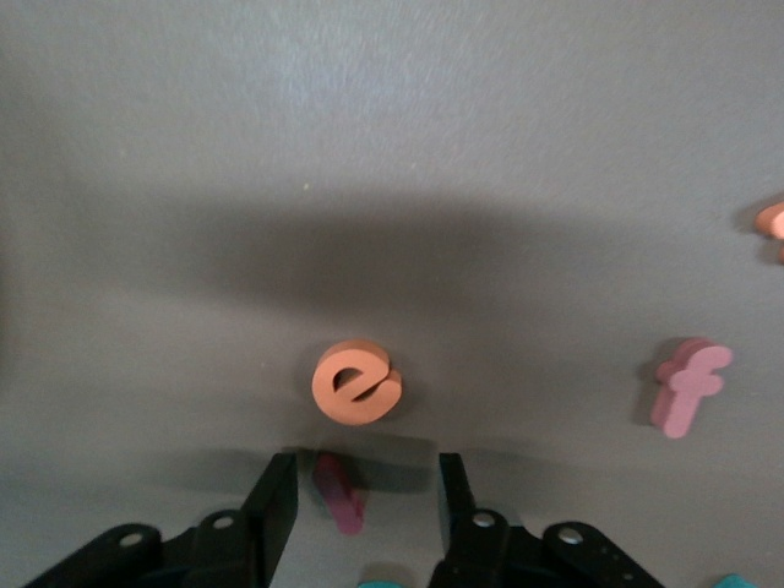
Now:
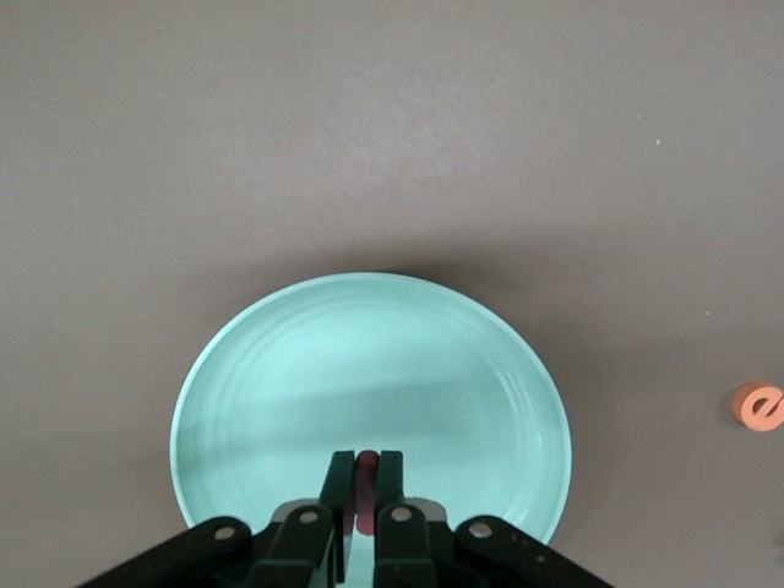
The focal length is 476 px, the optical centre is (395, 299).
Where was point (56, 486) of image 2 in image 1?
out of view
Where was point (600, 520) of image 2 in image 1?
[63, 482]
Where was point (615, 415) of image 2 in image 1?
[108, 313]
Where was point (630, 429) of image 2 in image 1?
[132, 346]
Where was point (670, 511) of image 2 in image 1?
[184, 502]
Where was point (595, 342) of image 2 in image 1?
[85, 160]
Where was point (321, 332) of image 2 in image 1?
out of view
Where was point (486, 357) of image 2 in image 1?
out of view
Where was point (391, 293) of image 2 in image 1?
out of view
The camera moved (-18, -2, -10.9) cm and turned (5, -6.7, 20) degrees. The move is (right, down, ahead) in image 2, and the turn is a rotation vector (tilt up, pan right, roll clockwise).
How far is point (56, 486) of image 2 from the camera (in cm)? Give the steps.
Match in image 1: out of view, so can't triangulate
Depth by eye ≈ 26.3 cm
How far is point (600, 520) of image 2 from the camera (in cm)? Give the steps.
Match in image 1: (63, 482)
Lens distortion: small
With the camera's turn undone = (63, 482) rotated by (-5, 6.7, -20) degrees = (212, 610)
Disparity in x = 212 − 600 = -388 px
Pixels from centre = 212 − 395 = -183 px
Depth = (focal length × move right − pixels from centre × move ahead) / disparity = (476 × (-18) − (-183) × (-10.9)) / (-388) = (-8568 − 1994.7) / (-388) = -10562.7 / (-388) = 27.2 cm
